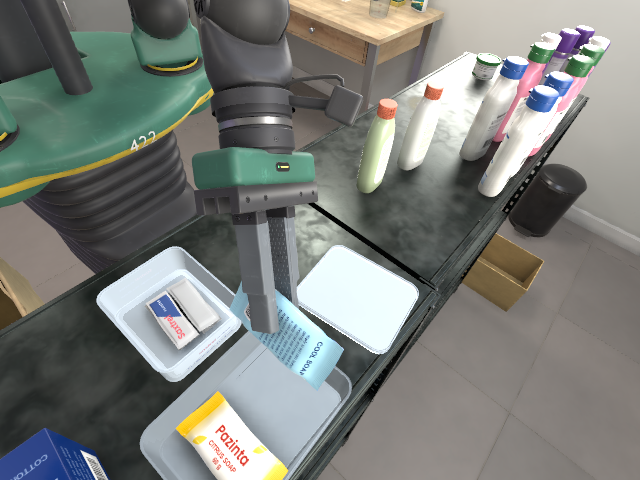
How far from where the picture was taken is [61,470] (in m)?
0.283

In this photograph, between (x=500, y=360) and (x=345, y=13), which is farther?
(x=345, y=13)

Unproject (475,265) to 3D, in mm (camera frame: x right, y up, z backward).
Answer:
(766, -126, -1741)

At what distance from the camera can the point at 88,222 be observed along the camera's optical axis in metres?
0.774

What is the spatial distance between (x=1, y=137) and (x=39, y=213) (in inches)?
12.80

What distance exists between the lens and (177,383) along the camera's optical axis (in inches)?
17.01

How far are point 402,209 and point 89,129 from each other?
571 mm

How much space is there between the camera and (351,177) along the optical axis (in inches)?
28.03

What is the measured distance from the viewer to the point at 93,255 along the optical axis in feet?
2.820

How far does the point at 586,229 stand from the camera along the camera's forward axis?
2.210 meters

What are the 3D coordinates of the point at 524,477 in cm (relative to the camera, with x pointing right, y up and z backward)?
(75.9, -88.2, -131.3)

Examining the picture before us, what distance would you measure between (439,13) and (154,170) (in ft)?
6.610

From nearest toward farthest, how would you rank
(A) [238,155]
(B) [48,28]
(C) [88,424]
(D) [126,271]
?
(A) [238,155] < (C) [88,424] < (D) [126,271] < (B) [48,28]

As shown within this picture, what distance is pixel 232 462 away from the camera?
36.2 cm

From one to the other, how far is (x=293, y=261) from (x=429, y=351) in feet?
4.797

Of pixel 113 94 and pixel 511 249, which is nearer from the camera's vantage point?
pixel 113 94

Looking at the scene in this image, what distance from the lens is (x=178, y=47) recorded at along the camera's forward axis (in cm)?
75.9

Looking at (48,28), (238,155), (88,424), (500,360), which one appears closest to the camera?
(238,155)

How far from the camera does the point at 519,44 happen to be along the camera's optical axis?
1937 mm

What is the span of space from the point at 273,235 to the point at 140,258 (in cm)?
32.2

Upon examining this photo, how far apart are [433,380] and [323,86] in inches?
97.21

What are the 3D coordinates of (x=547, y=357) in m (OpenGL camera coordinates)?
(1.049, -0.542, -1.631)
